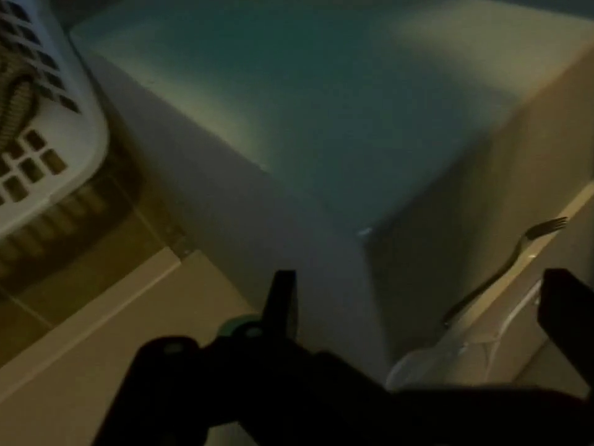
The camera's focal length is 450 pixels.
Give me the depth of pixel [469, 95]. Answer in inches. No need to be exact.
13
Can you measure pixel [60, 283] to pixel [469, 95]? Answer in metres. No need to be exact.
1.03
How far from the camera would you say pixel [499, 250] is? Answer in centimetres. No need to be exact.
43
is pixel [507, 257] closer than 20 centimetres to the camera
no
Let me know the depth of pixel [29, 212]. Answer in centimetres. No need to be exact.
72
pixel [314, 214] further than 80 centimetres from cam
no
